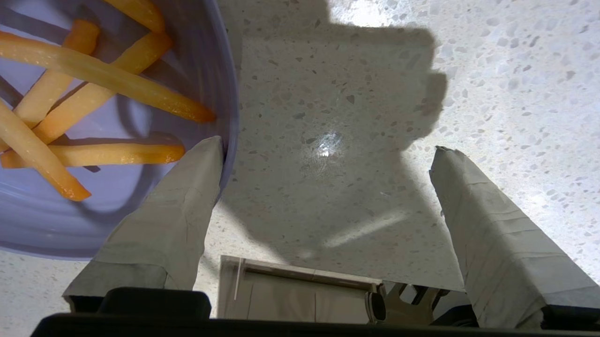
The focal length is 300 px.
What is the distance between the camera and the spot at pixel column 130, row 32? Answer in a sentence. Seen from the camera, the spot at pixel column 130, row 32 lies at a depth of 118 mm.
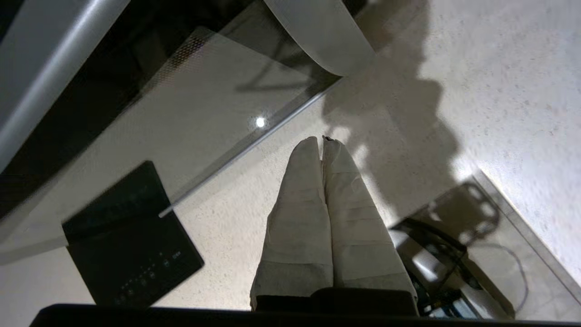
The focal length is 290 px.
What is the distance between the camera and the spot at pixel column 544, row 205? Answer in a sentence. Seen from the camera, the spot at pixel column 544, row 205 lies at a depth of 286 mm.
